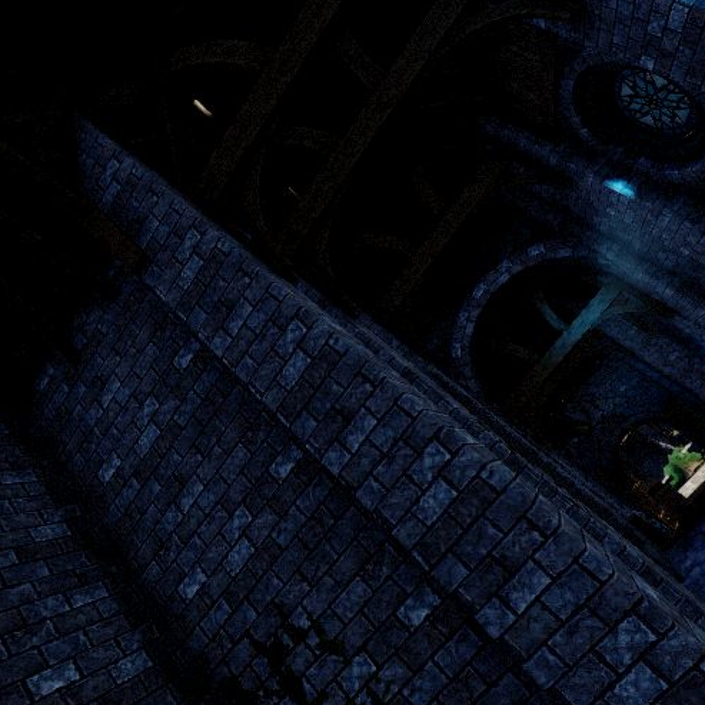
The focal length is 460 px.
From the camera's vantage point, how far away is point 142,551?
14.3ft

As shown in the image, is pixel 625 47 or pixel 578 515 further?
pixel 625 47

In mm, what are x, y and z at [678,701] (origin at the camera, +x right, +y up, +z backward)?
(1768, -1899, -2332)

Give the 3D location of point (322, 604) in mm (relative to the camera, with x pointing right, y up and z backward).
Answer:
(-245, -2041, -3528)

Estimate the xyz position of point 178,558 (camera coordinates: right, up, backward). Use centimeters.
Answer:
(-165, -196, -417)

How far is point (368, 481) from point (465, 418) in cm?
202

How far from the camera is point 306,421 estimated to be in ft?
11.6

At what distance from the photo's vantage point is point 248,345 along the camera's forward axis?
12.8 feet

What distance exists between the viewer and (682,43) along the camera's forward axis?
5125 mm

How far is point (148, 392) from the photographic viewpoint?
4663mm

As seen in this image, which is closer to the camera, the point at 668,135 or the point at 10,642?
the point at 10,642

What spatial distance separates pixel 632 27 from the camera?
5388 mm

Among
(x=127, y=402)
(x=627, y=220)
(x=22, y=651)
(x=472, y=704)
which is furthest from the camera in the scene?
(x=627, y=220)

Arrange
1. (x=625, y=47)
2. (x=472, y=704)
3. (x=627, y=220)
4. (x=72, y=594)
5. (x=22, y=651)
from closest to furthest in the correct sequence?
1. (x=472, y=704)
2. (x=22, y=651)
3. (x=72, y=594)
4. (x=625, y=47)
5. (x=627, y=220)

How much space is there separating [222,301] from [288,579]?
2459 millimetres

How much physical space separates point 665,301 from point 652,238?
2154 mm

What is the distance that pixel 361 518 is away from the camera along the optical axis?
3.52 metres

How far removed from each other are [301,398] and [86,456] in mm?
2901

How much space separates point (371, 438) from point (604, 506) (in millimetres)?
6188

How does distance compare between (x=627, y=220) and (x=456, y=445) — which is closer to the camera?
(x=456, y=445)

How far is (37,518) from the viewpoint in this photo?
439cm

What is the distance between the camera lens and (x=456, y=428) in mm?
3500

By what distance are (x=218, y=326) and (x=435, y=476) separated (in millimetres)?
2276
